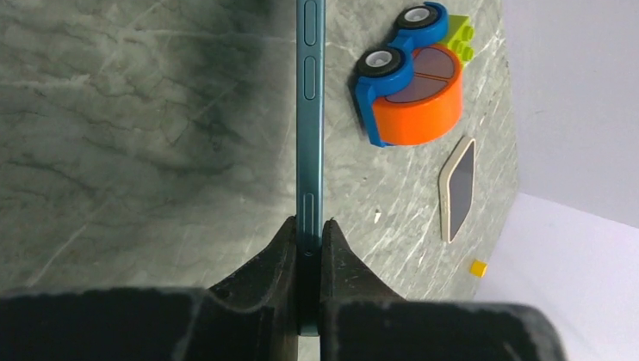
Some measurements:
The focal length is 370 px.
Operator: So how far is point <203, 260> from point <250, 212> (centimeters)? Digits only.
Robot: 3.3
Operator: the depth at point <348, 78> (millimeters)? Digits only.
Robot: 222
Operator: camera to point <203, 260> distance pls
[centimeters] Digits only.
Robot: 17.8
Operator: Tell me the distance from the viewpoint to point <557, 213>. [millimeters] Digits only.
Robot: 956
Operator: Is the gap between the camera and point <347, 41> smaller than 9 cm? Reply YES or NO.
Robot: NO
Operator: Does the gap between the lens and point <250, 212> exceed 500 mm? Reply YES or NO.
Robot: NO
